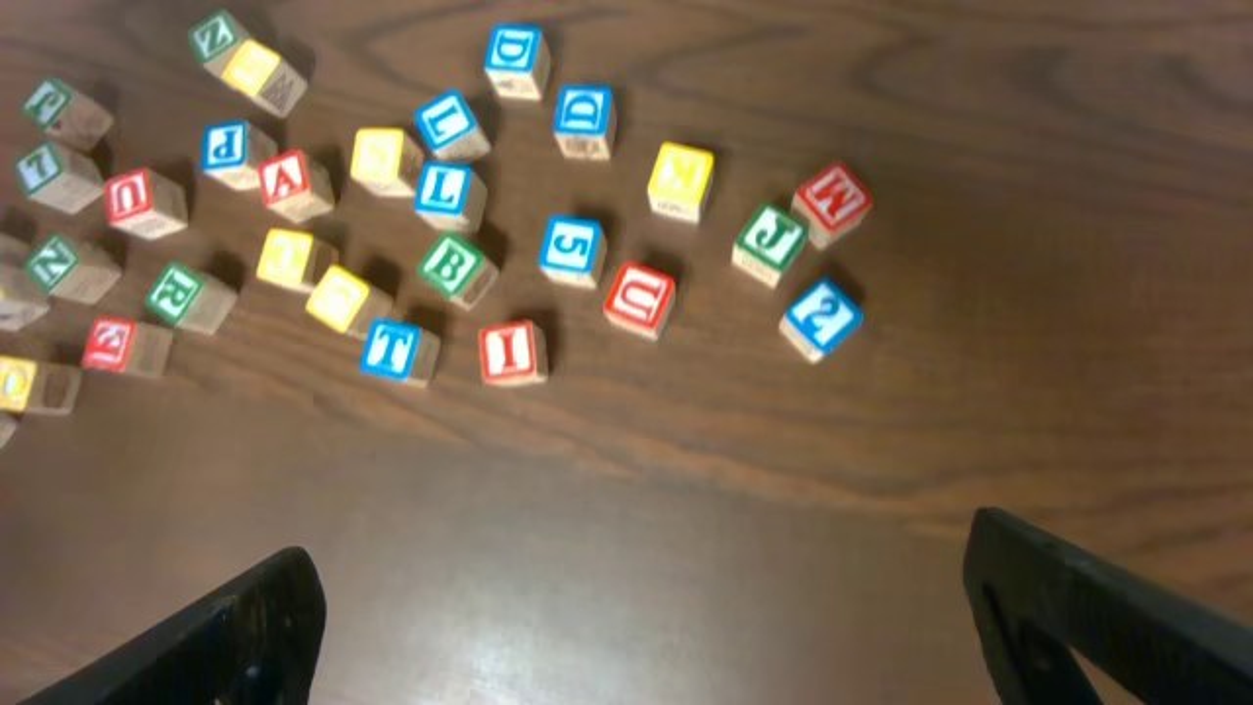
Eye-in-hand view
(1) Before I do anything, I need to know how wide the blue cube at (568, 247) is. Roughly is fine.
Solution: 3 cm
